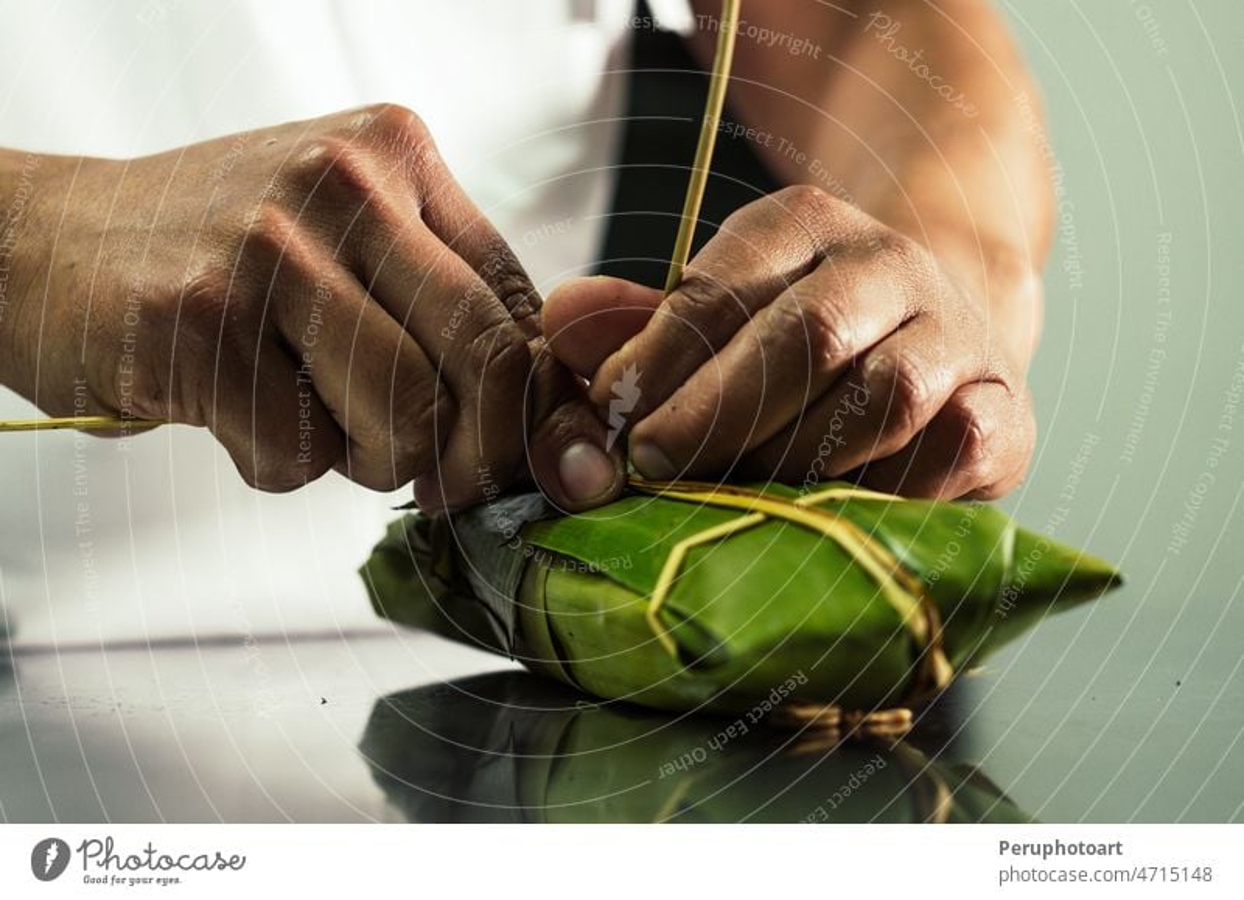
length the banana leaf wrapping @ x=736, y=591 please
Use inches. 7.1 inches.
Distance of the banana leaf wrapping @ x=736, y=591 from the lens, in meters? 0.454 meters.
